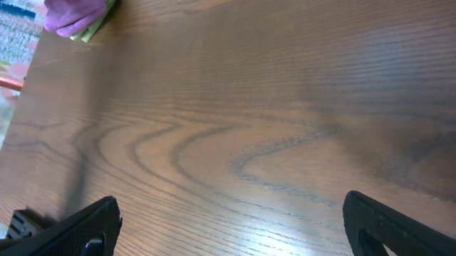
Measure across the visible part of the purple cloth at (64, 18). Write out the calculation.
True span ≈ 11.6 cm
Edges: (45, 18), (97, 18)
Span in the image = 97 − 45 = 52 px
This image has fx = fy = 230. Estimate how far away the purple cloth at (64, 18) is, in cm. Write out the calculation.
Depth = focal length × true span / span in the image = 230 × 11.6 / 52 = 51.3 cm
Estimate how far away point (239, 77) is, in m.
0.273
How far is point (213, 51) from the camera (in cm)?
30.9
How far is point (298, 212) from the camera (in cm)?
20.1
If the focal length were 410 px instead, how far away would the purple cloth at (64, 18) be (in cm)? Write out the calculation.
Depth = focal length × true span / span in the image = 410 × 11.6 / 52 = 91.5 cm
